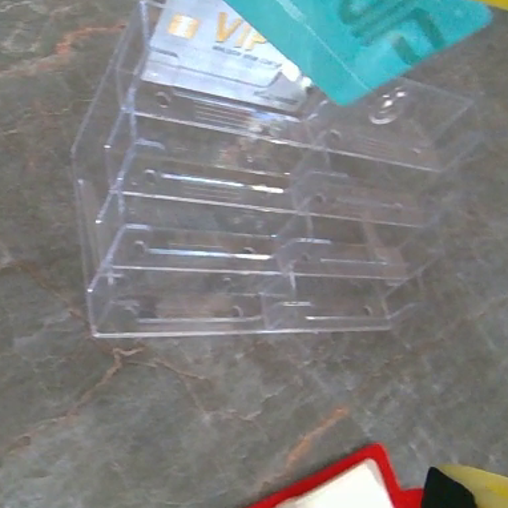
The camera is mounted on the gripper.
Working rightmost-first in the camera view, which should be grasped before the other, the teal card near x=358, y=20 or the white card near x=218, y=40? the teal card
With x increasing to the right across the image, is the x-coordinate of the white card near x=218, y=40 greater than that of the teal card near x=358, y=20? no
